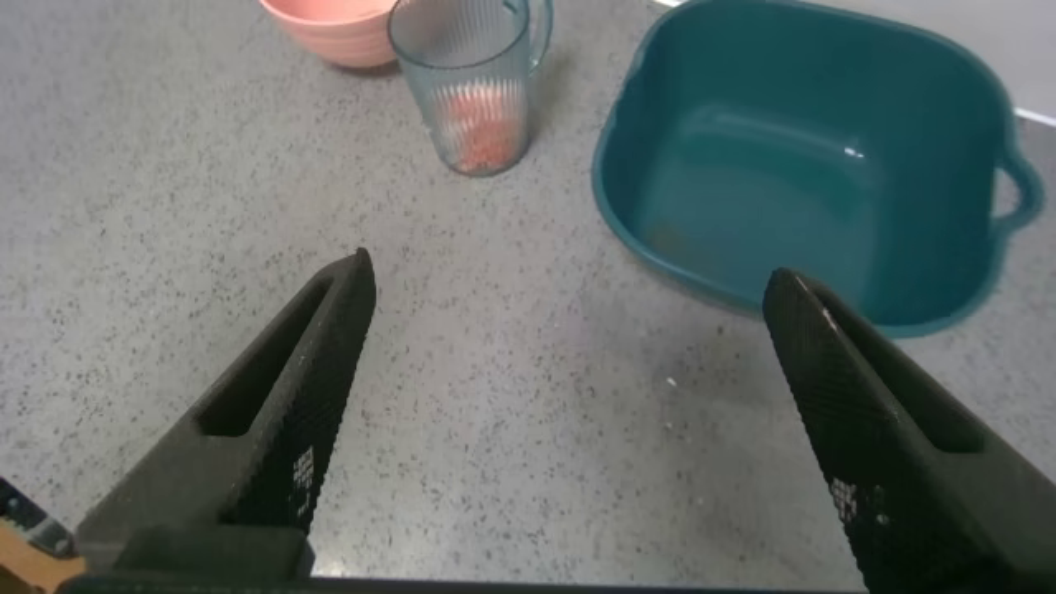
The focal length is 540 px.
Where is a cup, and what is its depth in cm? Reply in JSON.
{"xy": [467, 83], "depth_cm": 30.4}
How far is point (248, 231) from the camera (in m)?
0.39
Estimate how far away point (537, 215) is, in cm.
37.5
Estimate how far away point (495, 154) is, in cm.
36.9
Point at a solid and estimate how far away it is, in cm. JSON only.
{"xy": [479, 141], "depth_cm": 35.1}
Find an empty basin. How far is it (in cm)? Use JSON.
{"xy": [776, 165], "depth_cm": 37.6}
